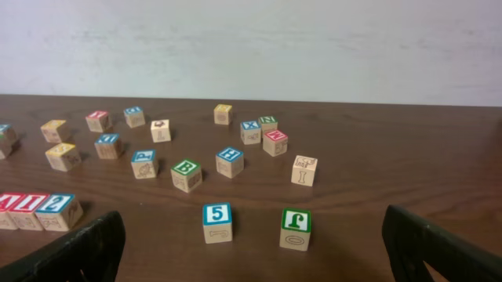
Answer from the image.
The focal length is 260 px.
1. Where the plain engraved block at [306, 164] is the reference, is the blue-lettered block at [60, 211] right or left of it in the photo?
Left
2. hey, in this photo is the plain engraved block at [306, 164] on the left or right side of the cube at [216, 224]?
Right
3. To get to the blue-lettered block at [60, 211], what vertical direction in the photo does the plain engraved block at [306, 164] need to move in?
Down
